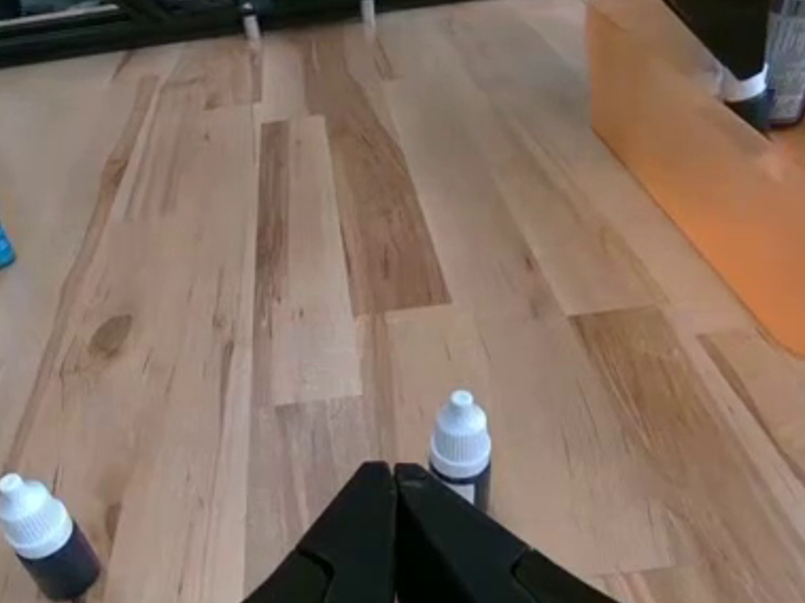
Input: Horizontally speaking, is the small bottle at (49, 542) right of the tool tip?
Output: No.
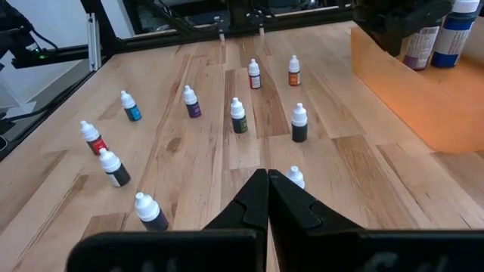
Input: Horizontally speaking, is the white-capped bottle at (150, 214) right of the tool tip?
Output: No.
